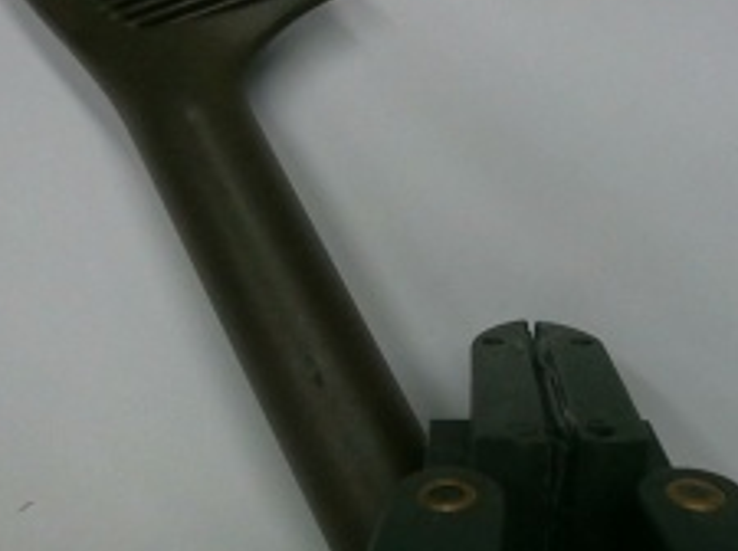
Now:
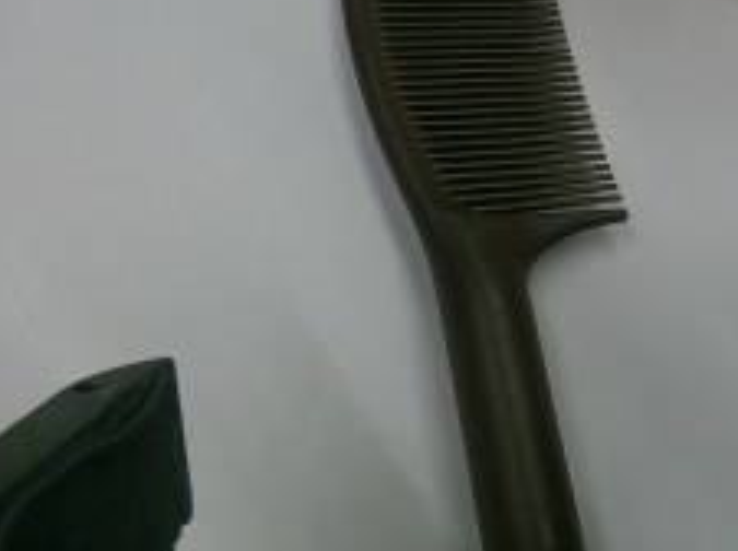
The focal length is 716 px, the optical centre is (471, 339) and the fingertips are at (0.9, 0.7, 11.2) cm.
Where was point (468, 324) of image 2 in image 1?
[169, 156]
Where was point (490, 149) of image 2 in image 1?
out of view
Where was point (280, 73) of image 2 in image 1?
out of view
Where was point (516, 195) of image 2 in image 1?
out of view
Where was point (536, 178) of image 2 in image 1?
out of view
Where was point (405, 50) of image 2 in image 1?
out of view
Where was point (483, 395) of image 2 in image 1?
[205, 233]
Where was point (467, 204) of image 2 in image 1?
[143, 25]
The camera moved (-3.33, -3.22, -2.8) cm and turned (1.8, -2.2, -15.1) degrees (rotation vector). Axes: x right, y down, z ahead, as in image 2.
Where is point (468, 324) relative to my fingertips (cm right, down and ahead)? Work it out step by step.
Match in image 1: (169, 156)
Lens distortion: small
Corrected for the turn = (169, 156) rotated by (-1.8, 2.2, 15.1) degrees = (257, 115)
Shift in x = 257 − 468 = -211 px
Pixels from centre = 257 − 471 = -214 px
Depth = (focal length × move right − pixels from centre × move ahead) ÷ shift = (716 × (-3.33) − (-214) × (-2.8)) ÷ (-211) = (-2384.28 − 599.2) ÷ (-211) = -2983.48 ÷ (-211) = 14.1 cm
Right of the camera = (x − centre x) × depth ÷ focal length = (468 − 471) × 14.1 ÷ 716 = -0.1 cm
Down from the camera = (y − centre y) × depth ÷ focal length = (324 − 339) × 14.1 ÷ 716 = -0.3 cm
From the fingertips = (right, down, depth) − fingertips = (-0.1, -0.3, 14.1) − (0.9, 0.7, 11.2) = (-1.0, -1.0, 2.9) cm
Between the fingers? no
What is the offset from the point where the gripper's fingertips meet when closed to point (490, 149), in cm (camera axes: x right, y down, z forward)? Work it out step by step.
Match in image 1: out of view, so can't triangulate
Depth by eye ≈ 15.4 cm
Right of the camera = (x − centre x) × depth ÷ focal length = (490 − 471) × 15.4 ÷ 716 = 0.4 cm
Down from the camera = (y − centre y) × depth ÷ focal length = (149 − 339) × 15.4 ÷ 716 = -4.1 cm
From the fingertips = (right, down, depth) − fingertips = (0.4, -4.1, 15.4) − (0.9, 0.7, 11.2) = (-0.5, -4.8, 4.2) cm
Between the fingers? no
